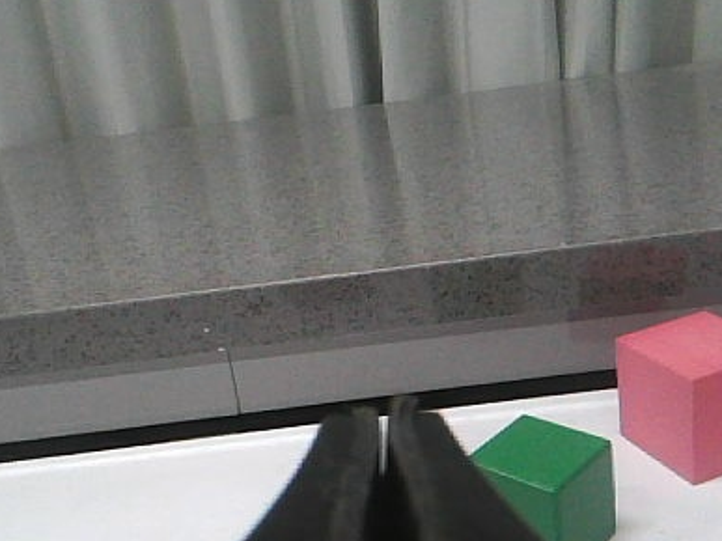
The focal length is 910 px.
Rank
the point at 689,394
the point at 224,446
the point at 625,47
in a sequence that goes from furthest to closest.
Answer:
the point at 625,47 → the point at 224,446 → the point at 689,394

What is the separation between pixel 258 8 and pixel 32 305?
683 millimetres

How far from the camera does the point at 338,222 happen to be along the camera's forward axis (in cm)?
63.9

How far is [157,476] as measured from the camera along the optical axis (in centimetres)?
54.0

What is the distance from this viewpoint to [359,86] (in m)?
1.16

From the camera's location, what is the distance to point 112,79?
1.14 meters

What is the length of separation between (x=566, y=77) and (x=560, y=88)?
0.299 ft

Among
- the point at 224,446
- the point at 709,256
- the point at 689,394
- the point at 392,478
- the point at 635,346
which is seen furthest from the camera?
the point at 224,446

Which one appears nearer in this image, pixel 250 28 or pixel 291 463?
pixel 291 463

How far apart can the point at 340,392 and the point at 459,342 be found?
8.2 centimetres

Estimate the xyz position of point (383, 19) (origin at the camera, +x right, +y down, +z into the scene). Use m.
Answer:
(0.028, -0.310, 1.129)

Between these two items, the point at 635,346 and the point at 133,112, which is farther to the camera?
the point at 133,112

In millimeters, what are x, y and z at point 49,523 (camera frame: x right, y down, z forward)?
(-170, 138, 509)

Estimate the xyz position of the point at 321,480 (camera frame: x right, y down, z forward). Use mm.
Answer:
(-4, 23, 102)

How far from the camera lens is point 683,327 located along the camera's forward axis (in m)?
0.49

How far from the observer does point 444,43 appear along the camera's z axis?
116.4 cm

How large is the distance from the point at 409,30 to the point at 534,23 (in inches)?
6.05

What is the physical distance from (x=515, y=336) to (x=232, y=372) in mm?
175

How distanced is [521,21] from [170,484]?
0.79 meters

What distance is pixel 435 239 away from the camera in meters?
0.57

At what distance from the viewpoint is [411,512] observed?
0.09 m

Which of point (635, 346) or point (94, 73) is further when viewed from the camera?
point (94, 73)

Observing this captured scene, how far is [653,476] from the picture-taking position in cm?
47.0
